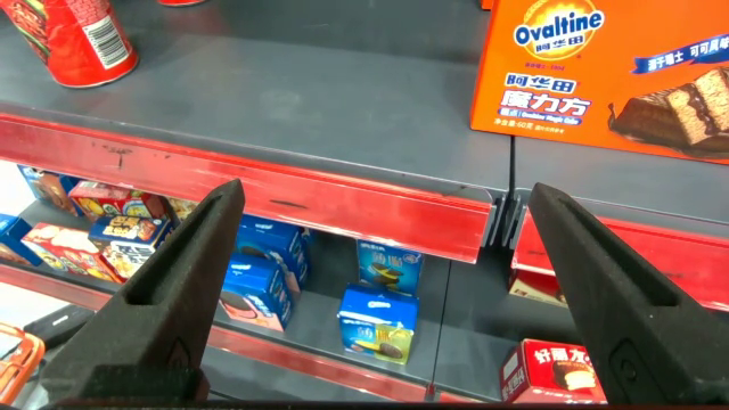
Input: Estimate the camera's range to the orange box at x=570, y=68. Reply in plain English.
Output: The camera is separated from the orange box at x=570, y=68 by 8.2 inches.
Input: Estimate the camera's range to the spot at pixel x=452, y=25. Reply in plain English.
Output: The camera is separated from the spot at pixel x=452, y=25 by 14.3 inches.
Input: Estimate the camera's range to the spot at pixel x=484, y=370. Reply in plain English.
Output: The camera is separated from the spot at pixel x=484, y=370 by 21.5 inches.
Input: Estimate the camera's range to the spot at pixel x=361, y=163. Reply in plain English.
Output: The camera is separated from the spot at pixel x=361, y=163 by 9.4 inches.
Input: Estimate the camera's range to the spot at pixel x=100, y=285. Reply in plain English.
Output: The camera is separated from the spot at pixel x=100, y=285 by 25.6 inches.
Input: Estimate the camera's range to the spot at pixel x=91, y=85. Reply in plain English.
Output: The camera is separated from the spot at pixel x=91, y=85 by 12.2 inches.
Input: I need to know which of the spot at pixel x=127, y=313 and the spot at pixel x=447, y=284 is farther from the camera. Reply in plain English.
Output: When the spot at pixel x=127, y=313 and the spot at pixel x=447, y=284 are compared by camera distance, the farther is the spot at pixel x=447, y=284.
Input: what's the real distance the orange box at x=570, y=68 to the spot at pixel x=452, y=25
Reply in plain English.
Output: Measured in 3D, the distance from the orange box at x=570, y=68 to the spot at pixel x=452, y=25 is 7.3 inches.
